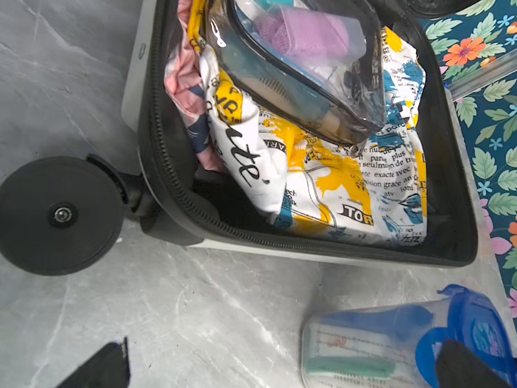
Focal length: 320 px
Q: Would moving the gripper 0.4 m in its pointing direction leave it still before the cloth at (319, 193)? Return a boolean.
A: False
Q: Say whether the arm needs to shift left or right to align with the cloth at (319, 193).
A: Hmm, right.
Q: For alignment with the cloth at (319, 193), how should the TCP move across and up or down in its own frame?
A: Go 0.030 m to the right and 0.045 m down.
